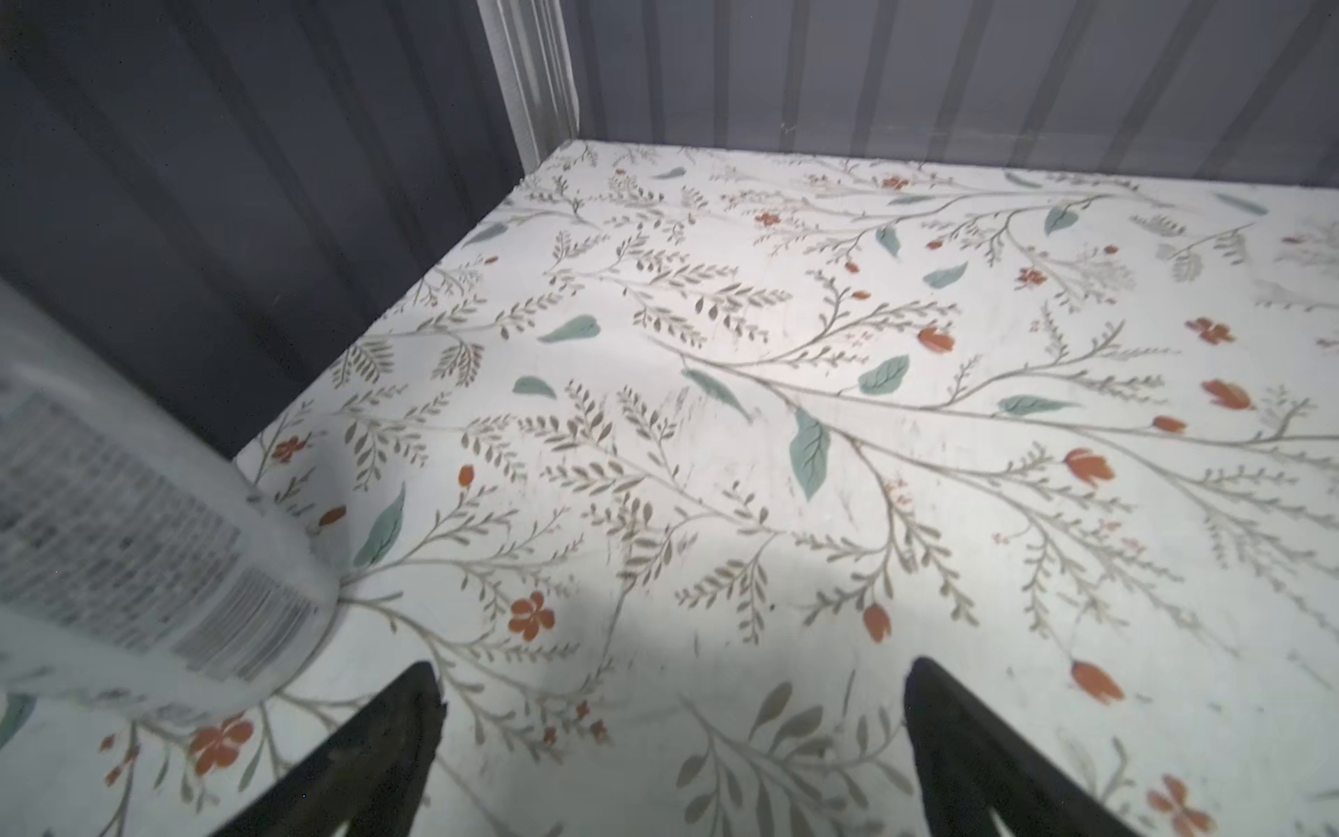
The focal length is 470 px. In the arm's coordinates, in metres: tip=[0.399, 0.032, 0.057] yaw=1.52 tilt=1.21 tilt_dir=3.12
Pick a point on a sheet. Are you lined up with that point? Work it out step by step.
Sheet: pixel (769, 425)
Where the gripper would land if lowered vertically: (679, 741)
Offset right in the image: about 0.040 m
Offset up in the image: about 0.102 m
Image right, in the arm's axes = (cos(yaw), sin(yaw)) = (cos(1.52), sin(1.52)) = (0.051, 0.999)
Image up, in the arm's axes = (-sin(yaw), cos(yaw)) = (-0.999, 0.051)
Move = offset right * image right + offset up * image up = 0.040 * (0.051, 0.999) + 0.102 * (-0.999, 0.051) = (-0.100, 0.045) m
Target = tip + move = (0.399, 0.032) + (-0.100, 0.045) = (0.299, 0.077) m
Length of the move = sqrt((-0.100)^2 + 0.045^2) = 0.110 m
Lined up (within 0.02 m)? 0.110 >= 0.02, so no
